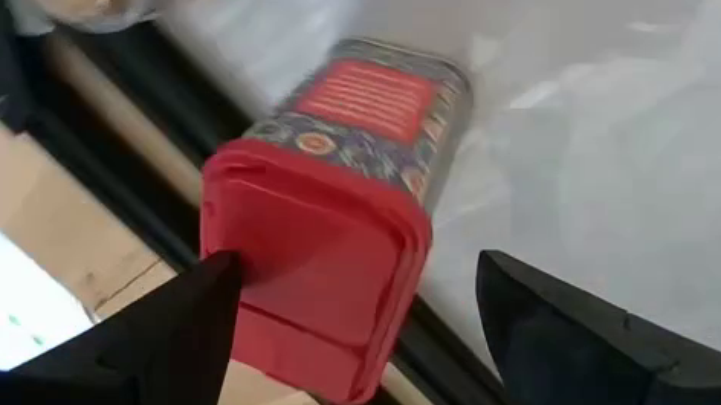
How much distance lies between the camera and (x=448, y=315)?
0.691 ft

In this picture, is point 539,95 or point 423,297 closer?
point 539,95

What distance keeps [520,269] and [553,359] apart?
2.0 cm

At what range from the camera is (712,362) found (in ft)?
0.21

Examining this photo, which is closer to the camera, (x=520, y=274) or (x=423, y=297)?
(x=520, y=274)

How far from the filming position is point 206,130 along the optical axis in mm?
174

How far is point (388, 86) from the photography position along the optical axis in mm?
134

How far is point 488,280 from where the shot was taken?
0.10 m

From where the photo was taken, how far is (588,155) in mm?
158

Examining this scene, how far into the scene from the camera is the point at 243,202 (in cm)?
9.7

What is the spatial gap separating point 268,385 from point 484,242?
5.45 inches

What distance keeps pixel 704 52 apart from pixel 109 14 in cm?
15.0

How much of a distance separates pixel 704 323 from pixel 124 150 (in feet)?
0.76

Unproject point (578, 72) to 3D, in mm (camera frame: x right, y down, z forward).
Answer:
(61, -37, 144)

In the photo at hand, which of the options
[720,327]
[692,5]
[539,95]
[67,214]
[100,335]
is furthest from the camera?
[67,214]

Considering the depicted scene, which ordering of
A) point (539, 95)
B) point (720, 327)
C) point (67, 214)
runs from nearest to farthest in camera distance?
point (539, 95) < point (720, 327) < point (67, 214)

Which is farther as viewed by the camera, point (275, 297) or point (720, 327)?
point (720, 327)

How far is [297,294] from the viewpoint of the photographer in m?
0.10

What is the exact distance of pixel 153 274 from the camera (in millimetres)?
227

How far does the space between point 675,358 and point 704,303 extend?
0.14 m

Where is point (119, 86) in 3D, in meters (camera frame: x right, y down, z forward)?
(-0.086, -0.041, 0.168)

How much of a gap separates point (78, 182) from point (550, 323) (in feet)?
0.63

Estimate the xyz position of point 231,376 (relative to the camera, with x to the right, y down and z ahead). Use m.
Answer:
(-0.069, 0.092, 0.260)
